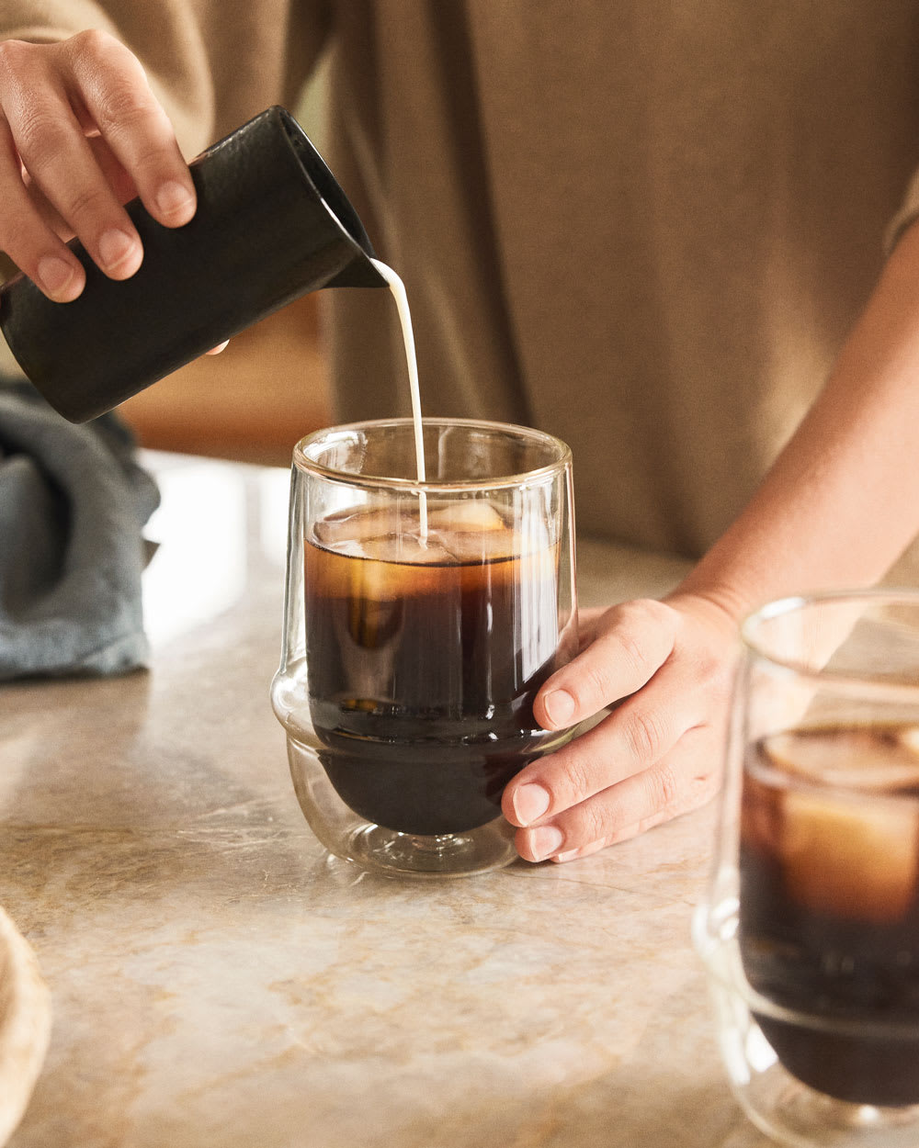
Prompt: From the image, estimate how long the glass cup rim at [432, 485] really is. (Unit: millimetres)
Response: It comes to about 83 mm.

